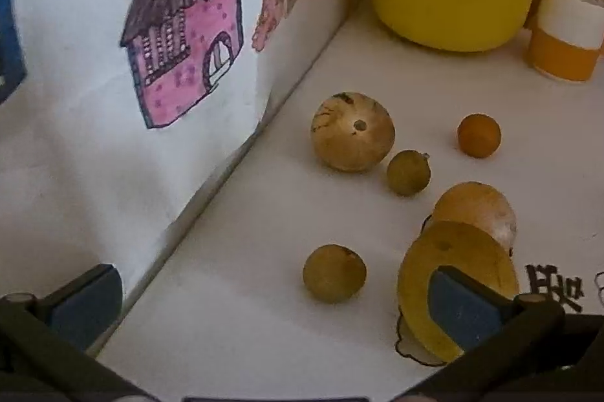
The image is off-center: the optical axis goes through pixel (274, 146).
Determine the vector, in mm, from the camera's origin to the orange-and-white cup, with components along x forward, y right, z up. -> (396, 292, 126)
